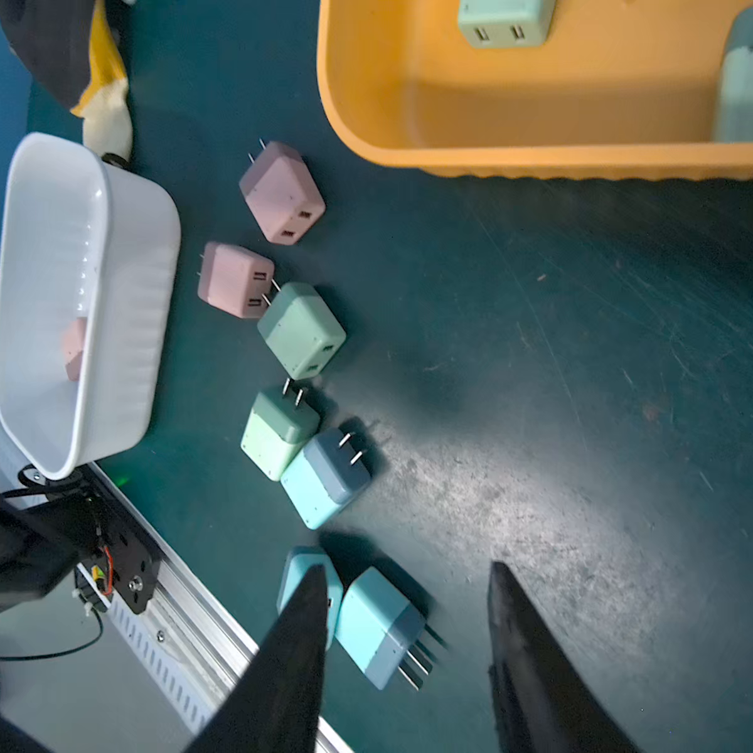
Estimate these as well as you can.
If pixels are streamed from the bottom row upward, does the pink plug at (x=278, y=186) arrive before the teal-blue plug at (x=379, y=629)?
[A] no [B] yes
A
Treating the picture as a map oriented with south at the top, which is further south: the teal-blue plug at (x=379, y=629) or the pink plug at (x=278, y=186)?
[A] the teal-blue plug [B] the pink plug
B
